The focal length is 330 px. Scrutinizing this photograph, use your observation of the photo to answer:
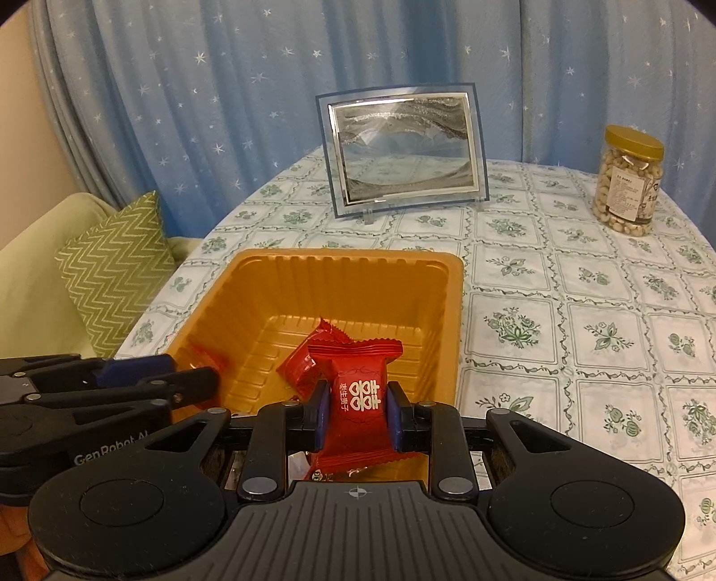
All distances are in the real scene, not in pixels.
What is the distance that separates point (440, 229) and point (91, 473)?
0.41 m

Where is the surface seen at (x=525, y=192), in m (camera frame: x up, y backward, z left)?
(0.182, -0.451, -0.261)

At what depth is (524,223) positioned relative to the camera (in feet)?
1.28

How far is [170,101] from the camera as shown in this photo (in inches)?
28.26

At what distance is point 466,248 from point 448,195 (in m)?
0.10

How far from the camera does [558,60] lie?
1.359 feet

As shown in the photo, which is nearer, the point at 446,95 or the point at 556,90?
the point at 446,95

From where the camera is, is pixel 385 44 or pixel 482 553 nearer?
pixel 482 553

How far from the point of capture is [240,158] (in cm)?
77.3

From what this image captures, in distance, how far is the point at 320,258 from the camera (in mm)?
288

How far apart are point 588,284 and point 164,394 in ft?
1.24

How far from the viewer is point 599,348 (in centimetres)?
23.9

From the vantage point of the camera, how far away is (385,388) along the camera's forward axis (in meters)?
0.13

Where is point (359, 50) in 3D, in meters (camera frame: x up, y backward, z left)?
(0.517, -0.519, -0.004)

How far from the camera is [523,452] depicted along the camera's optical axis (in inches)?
2.52

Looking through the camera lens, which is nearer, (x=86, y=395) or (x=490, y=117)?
(x=86, y=395)

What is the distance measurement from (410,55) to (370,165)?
1.159ft

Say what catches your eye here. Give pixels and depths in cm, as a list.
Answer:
- tray (452, 313): 21.8 cm
